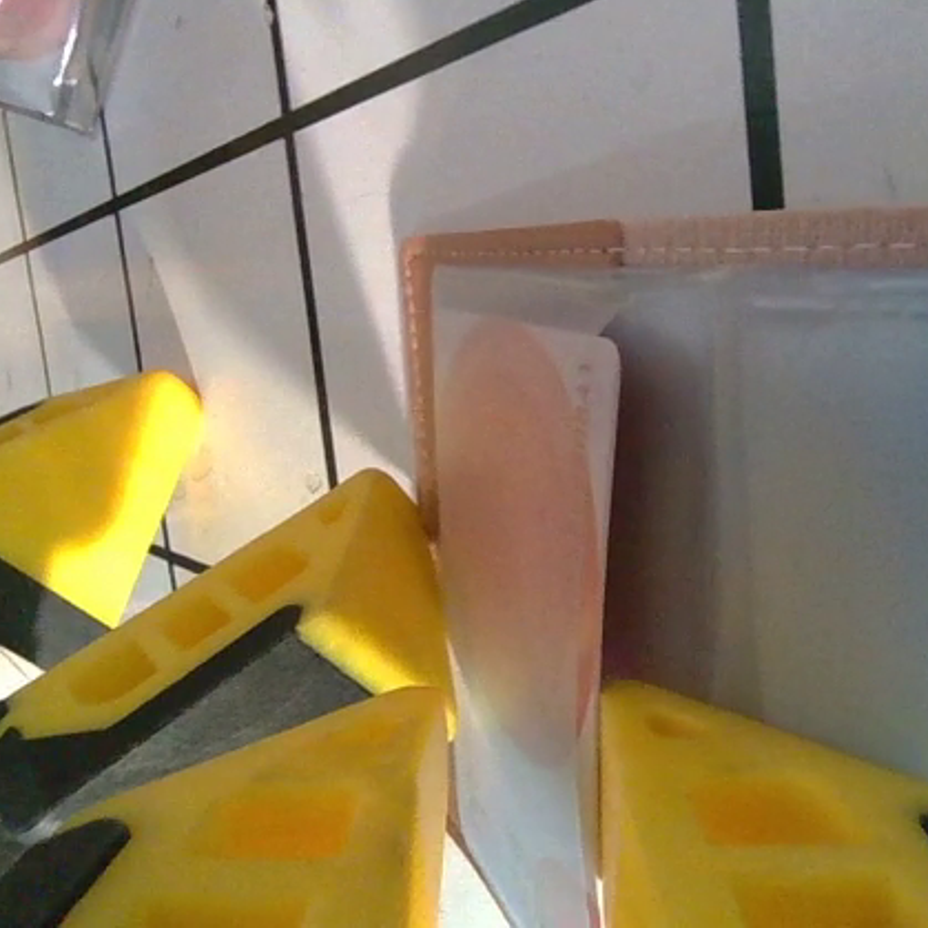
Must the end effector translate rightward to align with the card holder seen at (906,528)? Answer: Yes
